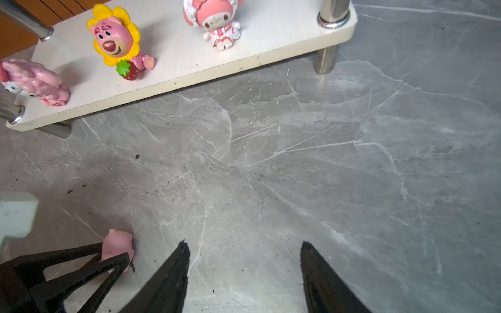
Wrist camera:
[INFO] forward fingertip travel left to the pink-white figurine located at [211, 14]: 5 inches
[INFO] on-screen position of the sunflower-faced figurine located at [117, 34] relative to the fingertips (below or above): Above
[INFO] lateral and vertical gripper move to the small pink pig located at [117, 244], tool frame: Left: 6 inches, down: 4 inches
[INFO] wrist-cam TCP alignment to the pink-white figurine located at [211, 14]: Left: 1 inch and up: 5 inches
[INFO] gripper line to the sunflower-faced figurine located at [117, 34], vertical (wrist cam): Up: 4 inches
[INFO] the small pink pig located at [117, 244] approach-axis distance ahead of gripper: 3 inches
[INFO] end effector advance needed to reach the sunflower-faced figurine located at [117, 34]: 6 inches
